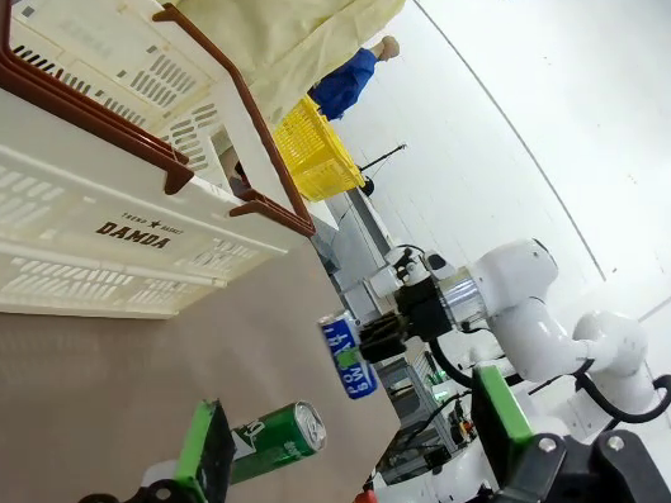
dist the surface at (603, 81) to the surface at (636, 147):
0.7 m.
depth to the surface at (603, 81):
3.6 m.
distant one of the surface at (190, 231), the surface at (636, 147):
The surface at (636, 147).
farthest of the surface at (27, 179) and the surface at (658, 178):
The surface at (658, 178).
